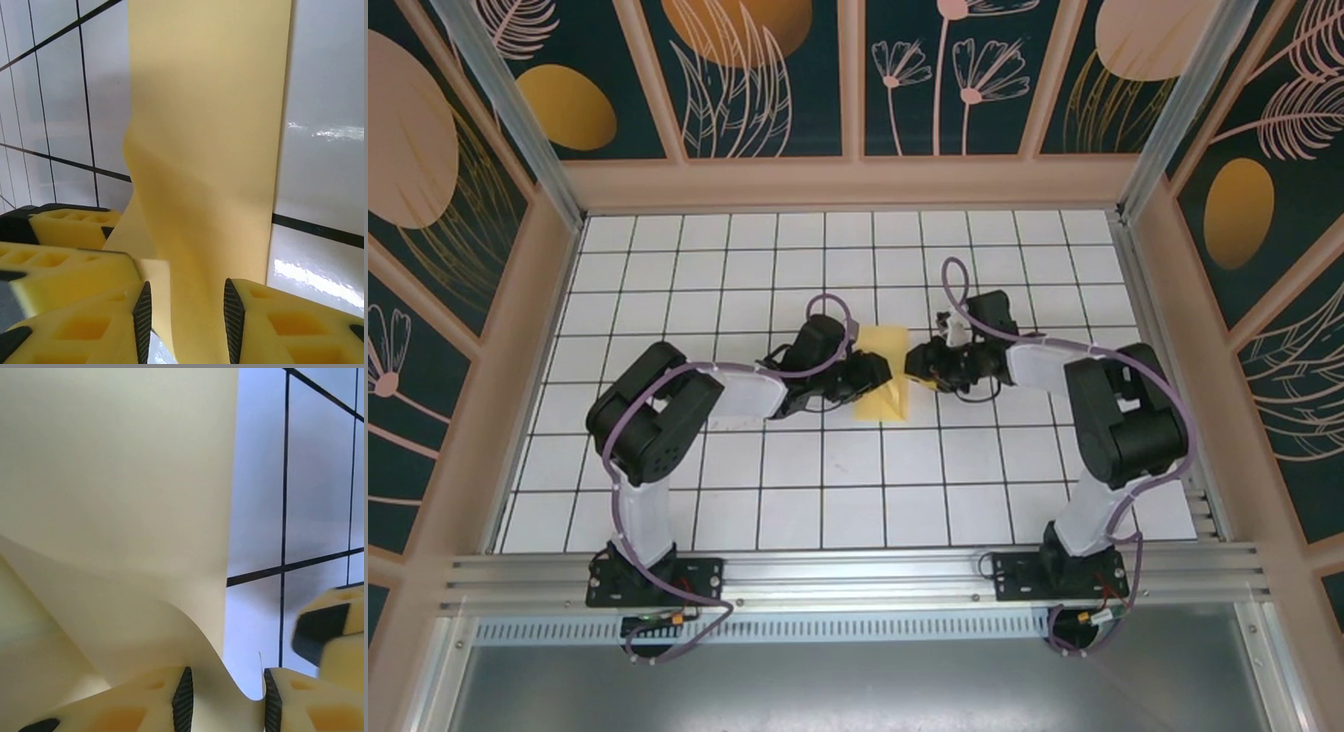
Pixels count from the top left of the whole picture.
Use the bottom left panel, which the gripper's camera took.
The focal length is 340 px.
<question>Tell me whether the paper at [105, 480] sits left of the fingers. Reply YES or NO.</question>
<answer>YES</answer>
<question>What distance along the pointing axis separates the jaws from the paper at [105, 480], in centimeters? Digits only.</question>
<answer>2.5</answer>
